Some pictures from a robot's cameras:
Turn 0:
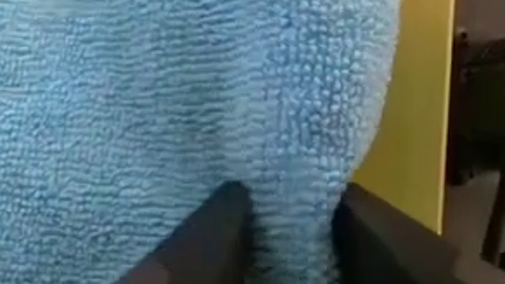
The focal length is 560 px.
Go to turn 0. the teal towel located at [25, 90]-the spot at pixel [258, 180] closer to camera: the spot at pixel [258, 180]
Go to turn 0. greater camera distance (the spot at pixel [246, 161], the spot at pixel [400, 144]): the spot at pixel [400, 144]
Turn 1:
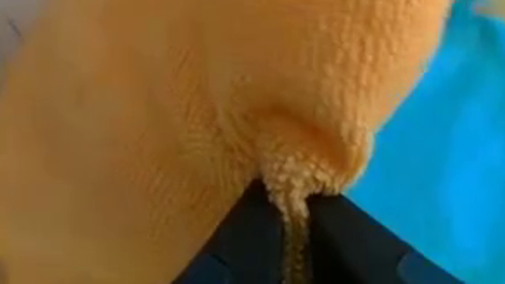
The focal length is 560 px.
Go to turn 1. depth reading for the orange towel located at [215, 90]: 113 mm
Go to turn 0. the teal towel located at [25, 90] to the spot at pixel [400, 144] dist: 100 mm
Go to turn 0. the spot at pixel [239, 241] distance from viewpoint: 85 mm
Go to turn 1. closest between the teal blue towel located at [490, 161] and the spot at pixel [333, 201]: the spot at pixel [333, 201]
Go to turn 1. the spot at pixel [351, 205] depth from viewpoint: 93 mm
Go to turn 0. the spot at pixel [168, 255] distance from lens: 74 mm
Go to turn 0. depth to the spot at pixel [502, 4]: 252 mm
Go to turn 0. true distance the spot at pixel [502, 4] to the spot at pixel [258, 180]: 199 mm
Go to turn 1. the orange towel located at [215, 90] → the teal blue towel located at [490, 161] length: 208 mm
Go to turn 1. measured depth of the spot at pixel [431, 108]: 258 mm
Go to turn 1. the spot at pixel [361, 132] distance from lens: 98 mm
